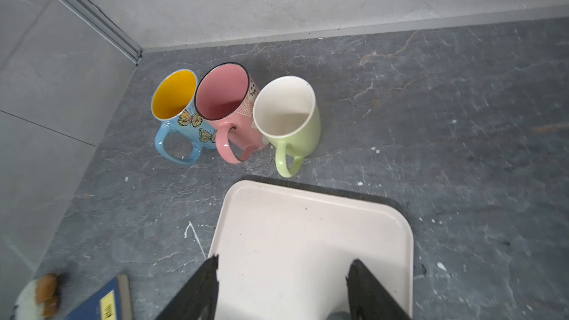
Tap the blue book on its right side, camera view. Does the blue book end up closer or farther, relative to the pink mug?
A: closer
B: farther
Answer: B
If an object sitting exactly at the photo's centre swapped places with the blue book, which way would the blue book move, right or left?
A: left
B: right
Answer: B
